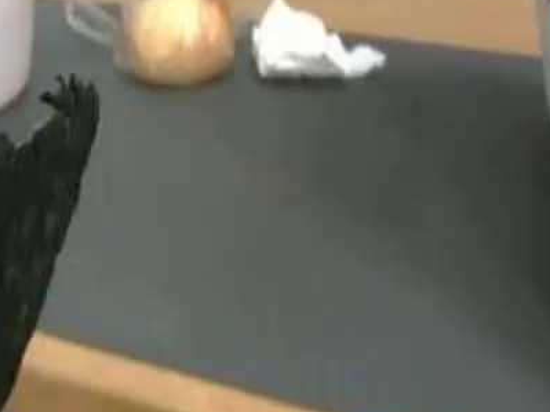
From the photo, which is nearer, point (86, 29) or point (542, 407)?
point (542, 407)

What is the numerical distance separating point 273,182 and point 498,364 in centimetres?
15.9

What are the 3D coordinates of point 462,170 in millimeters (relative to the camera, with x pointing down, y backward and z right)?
(-16, -390, 111)

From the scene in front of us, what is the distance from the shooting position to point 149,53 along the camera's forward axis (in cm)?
48.5

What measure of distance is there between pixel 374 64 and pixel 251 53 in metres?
0.113

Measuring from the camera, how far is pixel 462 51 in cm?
56.5

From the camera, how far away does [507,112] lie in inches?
17.93

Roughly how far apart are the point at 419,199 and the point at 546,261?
0.075m

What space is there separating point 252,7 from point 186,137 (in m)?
0.306

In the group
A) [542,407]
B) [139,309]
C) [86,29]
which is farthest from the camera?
[86,29]

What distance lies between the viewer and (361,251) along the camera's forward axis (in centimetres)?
33.0

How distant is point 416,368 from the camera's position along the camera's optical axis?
265mm

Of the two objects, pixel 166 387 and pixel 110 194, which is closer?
pixel 166 387

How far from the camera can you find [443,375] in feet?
0.858

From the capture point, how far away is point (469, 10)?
70.2cm

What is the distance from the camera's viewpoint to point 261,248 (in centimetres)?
33.4

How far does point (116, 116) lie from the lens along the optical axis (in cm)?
46.1

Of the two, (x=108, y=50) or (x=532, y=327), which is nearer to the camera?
(x=532, y=327)

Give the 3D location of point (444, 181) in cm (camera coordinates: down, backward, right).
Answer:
(-1.1, -38.2, 9.8)

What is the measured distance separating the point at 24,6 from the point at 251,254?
24.0 centimetres

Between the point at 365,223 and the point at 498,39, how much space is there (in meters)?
0.339

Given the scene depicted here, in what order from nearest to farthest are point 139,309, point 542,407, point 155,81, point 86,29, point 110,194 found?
point 542,407, point 139,309, point 110,194, point 155,81, point 86,29

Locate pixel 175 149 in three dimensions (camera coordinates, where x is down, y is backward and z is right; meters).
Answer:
(-0.027, -0.420, -0.060)
